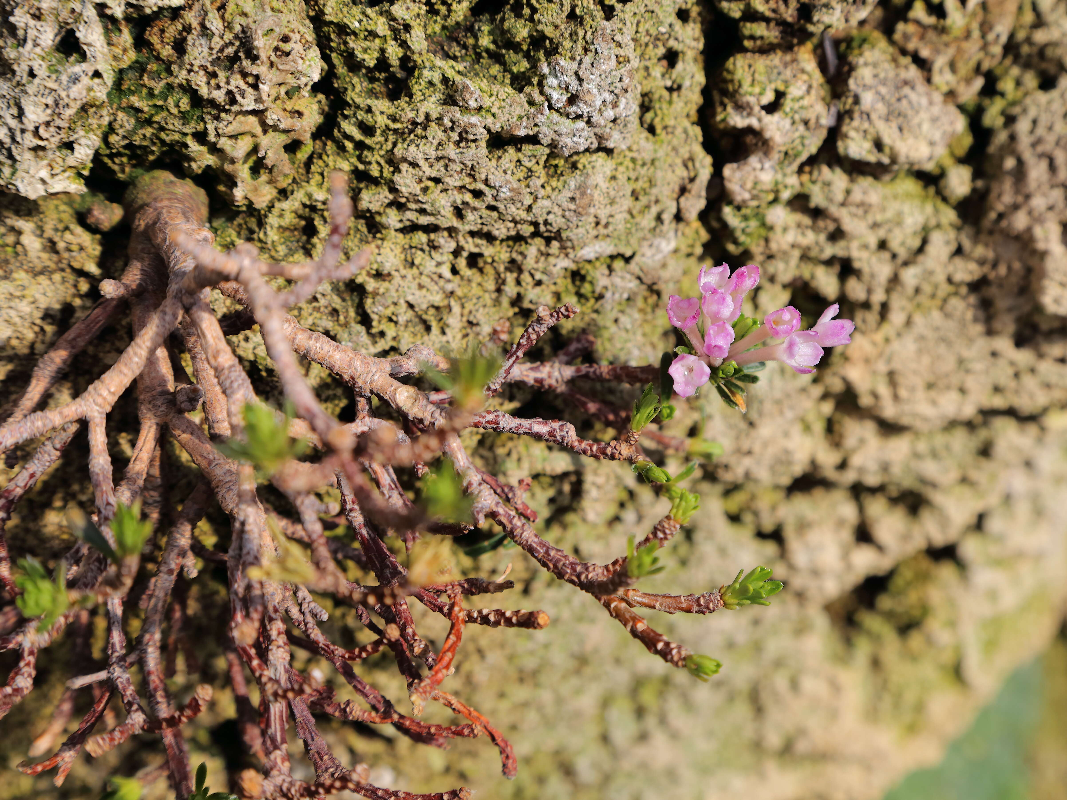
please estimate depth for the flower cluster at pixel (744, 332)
0.123 m.
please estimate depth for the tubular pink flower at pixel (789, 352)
0.119 m.
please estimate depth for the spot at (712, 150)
0.161 m.
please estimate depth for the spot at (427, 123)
0.131 m.
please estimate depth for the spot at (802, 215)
0.168 m.
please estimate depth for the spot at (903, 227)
0.170 m.
